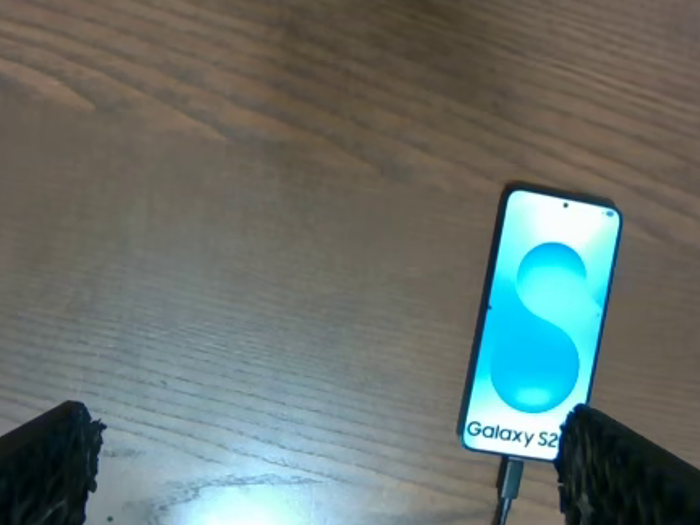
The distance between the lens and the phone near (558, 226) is 0.308 m.
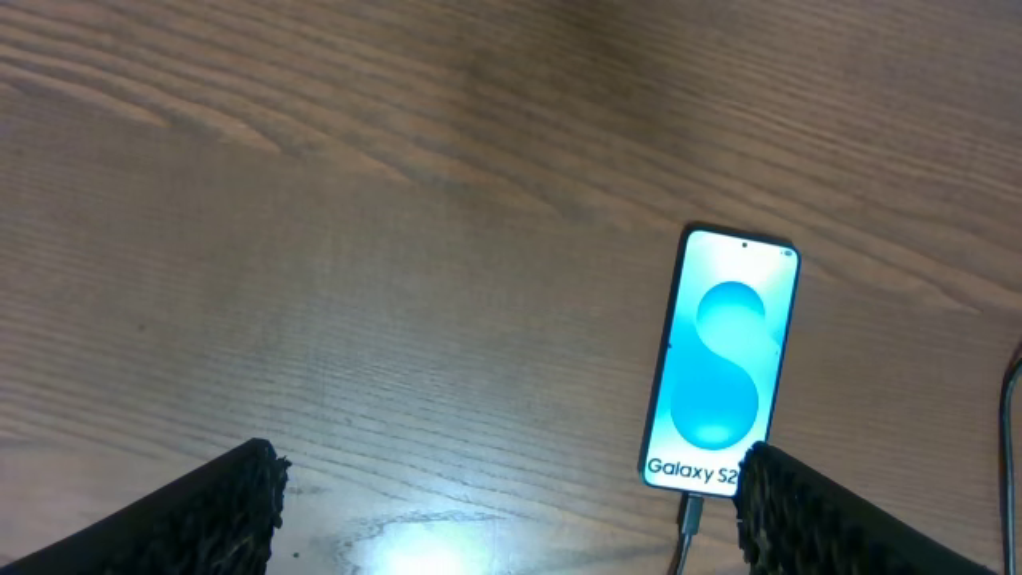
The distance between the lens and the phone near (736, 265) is 0.308 m.
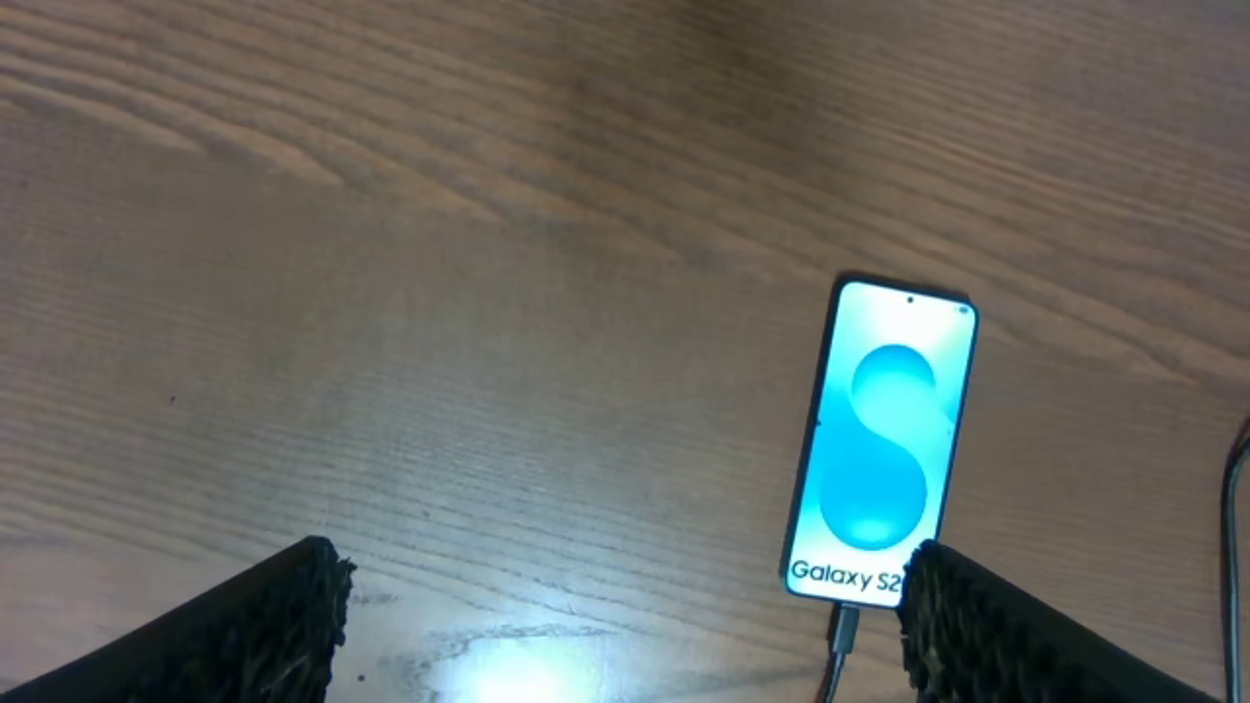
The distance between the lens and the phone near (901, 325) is 0.308 m.
